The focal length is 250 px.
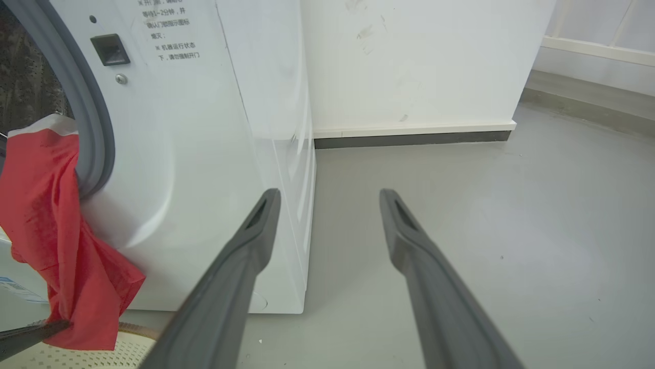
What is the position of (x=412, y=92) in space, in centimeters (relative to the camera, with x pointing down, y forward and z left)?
(-27.9, 78.3, -27.4)

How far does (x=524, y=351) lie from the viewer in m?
0.411

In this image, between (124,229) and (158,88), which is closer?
(158,88)

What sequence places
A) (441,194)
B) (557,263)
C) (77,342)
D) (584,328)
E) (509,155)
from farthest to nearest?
(509,155)
(441,194)
(557,263)
(584,328)
(77,342)

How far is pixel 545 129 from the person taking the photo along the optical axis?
91.5 cm

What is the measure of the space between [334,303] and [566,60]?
58.04 inches

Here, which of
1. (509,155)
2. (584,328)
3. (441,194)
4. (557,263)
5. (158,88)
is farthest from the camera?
(509,155)

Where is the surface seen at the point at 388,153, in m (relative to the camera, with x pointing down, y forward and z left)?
(-0.099, 0.879, -0.221)

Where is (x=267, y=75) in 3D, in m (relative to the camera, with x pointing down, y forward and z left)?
(-0.116, 0.275, 0.063)

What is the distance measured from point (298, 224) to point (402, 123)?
1.914 feet

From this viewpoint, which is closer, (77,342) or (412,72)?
(77,342)

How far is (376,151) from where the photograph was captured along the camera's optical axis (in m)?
0.894

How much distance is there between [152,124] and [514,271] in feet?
2.233

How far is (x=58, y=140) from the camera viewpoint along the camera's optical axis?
1.001ft

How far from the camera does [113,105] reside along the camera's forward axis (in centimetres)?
22.1

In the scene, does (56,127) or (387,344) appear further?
(387,344)

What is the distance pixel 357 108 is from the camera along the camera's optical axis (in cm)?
82.9

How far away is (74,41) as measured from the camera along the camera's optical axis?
0.618 ft

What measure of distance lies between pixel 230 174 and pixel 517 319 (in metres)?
0.562

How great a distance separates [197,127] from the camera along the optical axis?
0.689 ft

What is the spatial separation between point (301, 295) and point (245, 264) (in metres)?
0.409

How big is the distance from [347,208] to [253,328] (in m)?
0.365

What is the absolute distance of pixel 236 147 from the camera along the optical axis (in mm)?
223
